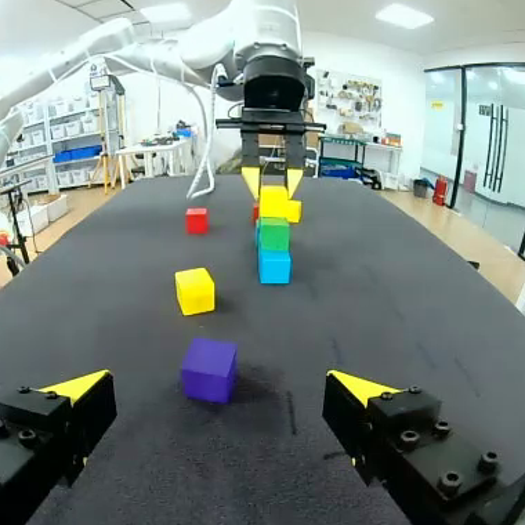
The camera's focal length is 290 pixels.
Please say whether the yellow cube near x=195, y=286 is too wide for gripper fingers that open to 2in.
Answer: No.
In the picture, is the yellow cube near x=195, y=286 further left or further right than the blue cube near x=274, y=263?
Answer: Left.
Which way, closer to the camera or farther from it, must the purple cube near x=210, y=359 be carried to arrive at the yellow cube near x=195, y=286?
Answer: Farther.
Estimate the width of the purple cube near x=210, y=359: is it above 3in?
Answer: No.
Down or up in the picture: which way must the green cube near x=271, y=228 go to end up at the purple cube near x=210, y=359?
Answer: Down.
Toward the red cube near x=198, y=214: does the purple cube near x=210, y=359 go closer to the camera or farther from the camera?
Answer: Farther.
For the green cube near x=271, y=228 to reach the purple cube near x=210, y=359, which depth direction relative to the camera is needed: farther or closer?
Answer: Closer.
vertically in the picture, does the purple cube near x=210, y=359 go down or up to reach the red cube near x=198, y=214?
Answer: Up.
